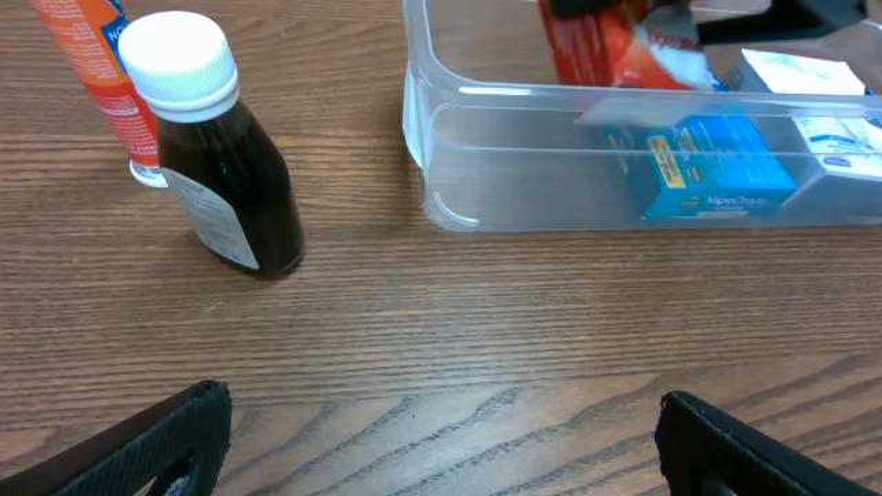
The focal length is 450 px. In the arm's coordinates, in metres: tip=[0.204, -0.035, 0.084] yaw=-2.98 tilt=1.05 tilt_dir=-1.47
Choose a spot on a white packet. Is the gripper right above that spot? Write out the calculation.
White packet: pixel (800, 75)
Spot straight below the gripper: (411, 472)
Error right in the picture ≈ 0.230 m
Error up in the picture ≈ 0.223 m
Picture right, in the arm's axes = (cos(yaw), sin(yaw)) = (cos(-2.98), sin(-2.98)) = (-0.987, -0.161)
Picture up, in the arm's axes = (-sin(yaw), cos(yaw)) = (0.161, -0.987)
Move = error right × picture right + error up × picture up = 0.230 × (-0.987, -0.161) + 0.223 × (0.161, -0.987) = (-0.191, -0.257) m
Goal = tip + move = (0.204, -0.035) + (-0.191, -0.257) = (0.013, -0.292) m
Distance to move = √((-0.191)² + (-0.257)²) = 0.320 m
Lined up (within 0.02 m)? 0.320 ≥ 0.02, so no
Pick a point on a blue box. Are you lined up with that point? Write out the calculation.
Blue box: pixel (710, 159)
Spot straight below the gripper: (411, 472)
Error right in the picture ≈ 0.136 m
Error up in the picture ≈ 0.134 m
Picture right, in the arm's axes = (cos(yaw), sin(yaw)) = (cos(-2.98), sin(-2.98)) = (-0.987, -0.161)
Picture up, in the arm's axes = (-sin(yaw), cos(yaw)) = (0.161, -0.987)
Move = error right × picture right + error up × picture up = 0.136 × (-0.987, -0.161) + 0.134 × (0.161, -0.987) = (-0.113, -0.154) m
Goal = tip + move = (0.204, -0.035) + (-0.113, -0.154) = (0.091, -0.189) m
Distance to move = √((-0.113)² + (-0.154)²) = 0.191 m
Lined up (within 0.02 m)? 0.191 ≥ 0.02, so no
